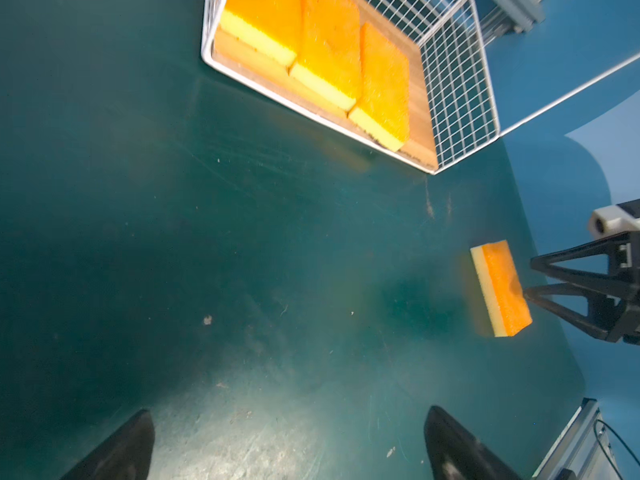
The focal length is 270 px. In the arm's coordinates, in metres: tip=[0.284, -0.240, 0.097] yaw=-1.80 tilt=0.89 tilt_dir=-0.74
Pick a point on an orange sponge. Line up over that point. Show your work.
Orange sponge: pixel (493, 261)
Going straight down, the gripper lands at: (218, 374)
Offset right in the picture ≈ 0.352 m
Offset up in the picture ≈ 0.109 m
Picture right, in the arm's axes = (cos(yaw), sin(yaw)) = (cos(-1.80), sin(-1.80)) = (-0.227, -0.974)
Picture up, in the arm's axes = (-sin(yaw), cos(yaw)) = (0.974, -0.227)
Move = offset right × picture right + offset up × picture up = 0.352 × (-0.227, -0.974) + 0.109 × (0.974, -0.227) = (0.026, -0.368) m
New position = tip + move = (0.284, -0.240) + (0.026, -0.368) = (0.310, -0.608) m
Distance to move = √(0.026² + (-0.368)²) = 0.369 m
Lined up before the move (within 0.02 m)? 0.369 ≥ 0.02, so no
